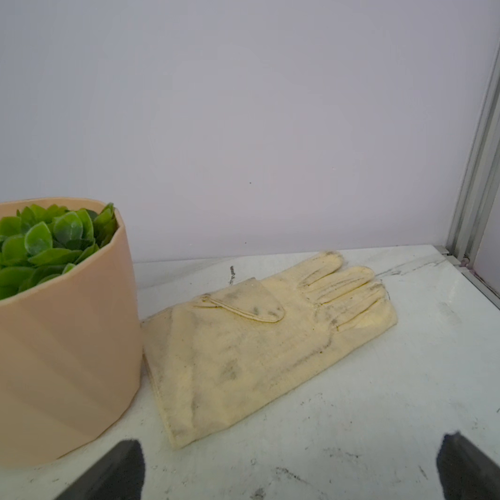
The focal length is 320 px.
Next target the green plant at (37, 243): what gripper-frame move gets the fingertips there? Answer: left 13.4 centimeters, up 2.3 centimeters and forward 10.0 centimeters
